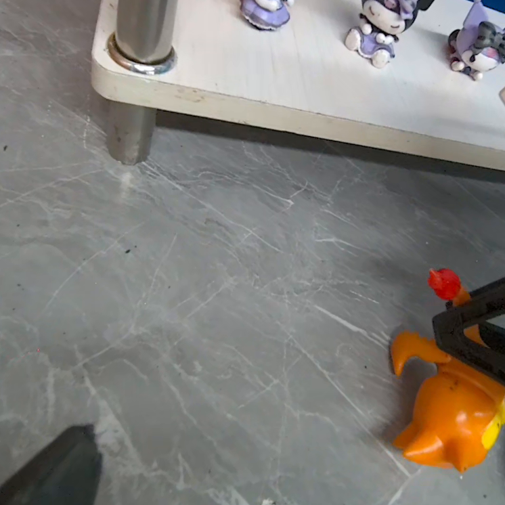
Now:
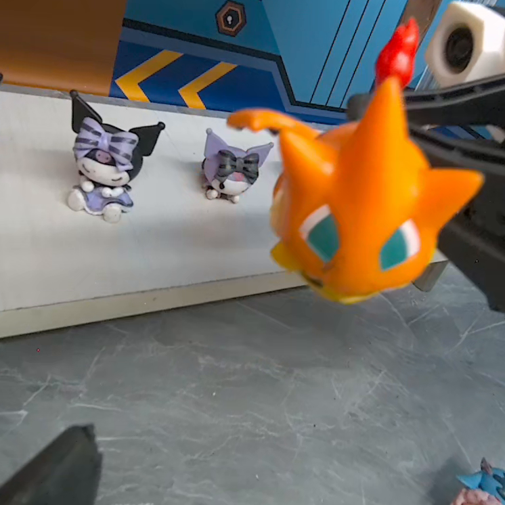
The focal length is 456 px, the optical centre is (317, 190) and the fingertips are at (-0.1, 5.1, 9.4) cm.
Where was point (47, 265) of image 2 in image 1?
[334, 87]
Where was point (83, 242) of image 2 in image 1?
[356, 78]
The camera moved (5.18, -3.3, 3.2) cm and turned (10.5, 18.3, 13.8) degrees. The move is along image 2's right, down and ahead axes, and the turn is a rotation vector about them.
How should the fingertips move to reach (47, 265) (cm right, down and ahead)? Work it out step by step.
Same point in image 1: (334, 87)
Lens distortion: small
Corrected for the turn = (334, 87) rotated by (-10.5, -18.3, -13.8) degrees = (171, 186)
Disparity in x = 171 - 47 = 124 px
Pixels from centre = 171 - 317 = -146 px
Depth = (focal length · move right - pixels from centre · move ahead) / disparity = (456 · 5.18 - (-146) · 3.2) / 124 = (2362.08 - (-467.2)) / 124 = 2829.28 / 124 = 22.8 cm
Right of the camera ≈ -13.5 cm
Down from the camera ≈ 3.5 cm
Offset = (right, down, depth) - fingertips = (-13.5, 3.5, 22.8) - (-0.1, 5.1, 9.4) = (-13.4, -1.6, 13.4) cm
Would closing now pinch that exact spot? no
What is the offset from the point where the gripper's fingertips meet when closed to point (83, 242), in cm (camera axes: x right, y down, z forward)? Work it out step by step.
Same point in image 1: (356, 78)
Lens distortion: small
Corrected for the turn = (356, 78) rotated by (-10.5, -18.3, -13.8) degrees = (192, 173)
Disparity in x = 192 - 83 = 109 px
Pixels from centre = 192 - 317 = -125 px
Depth = (focal length · move right - pixels from centre · move ahead) / disparity = (456 · 5.18 - (-125) · 3.2) / 109 = (2362.08 - (-400)) / 109 = 2762.08 / 109 = 25.3 cm
Right of the camera ≈ -13.0 cm
Down from the camera ≈ 2.7 cm
Offset = (right, down, depth) - fingertips = (-13.0, 2.7, 25.3) - (-0.1, 5.1, 9.4) = (-12.9, -2.4, 15.9) cm
Would closing now pinch that exact spot? no
